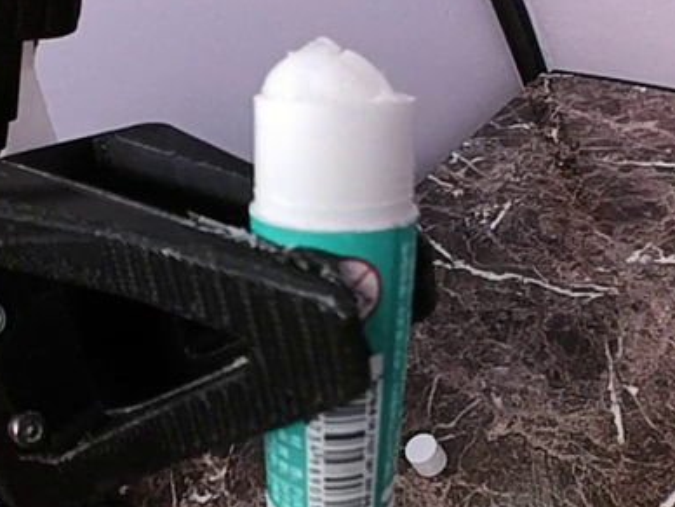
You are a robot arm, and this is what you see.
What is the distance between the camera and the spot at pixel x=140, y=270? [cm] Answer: 7.7
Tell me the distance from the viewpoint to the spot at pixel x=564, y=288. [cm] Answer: 46.1
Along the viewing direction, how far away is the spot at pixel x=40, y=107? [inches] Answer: 5.3
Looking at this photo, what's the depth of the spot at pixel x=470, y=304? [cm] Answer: 49.8
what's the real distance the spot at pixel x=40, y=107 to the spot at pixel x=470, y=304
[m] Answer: 0.416
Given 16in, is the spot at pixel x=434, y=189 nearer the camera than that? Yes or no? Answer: no
